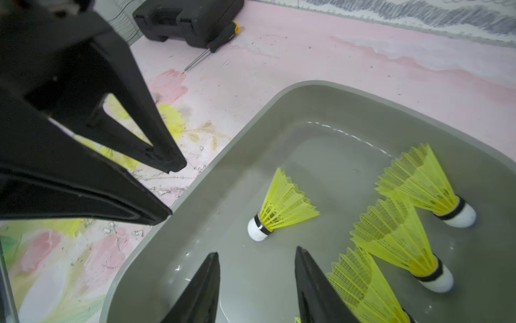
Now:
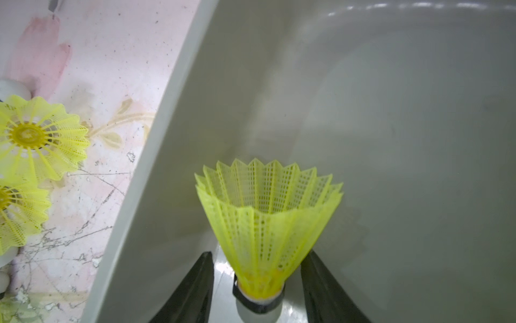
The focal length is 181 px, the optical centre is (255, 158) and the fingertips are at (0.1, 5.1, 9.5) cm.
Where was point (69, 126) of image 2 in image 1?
[173, 123]
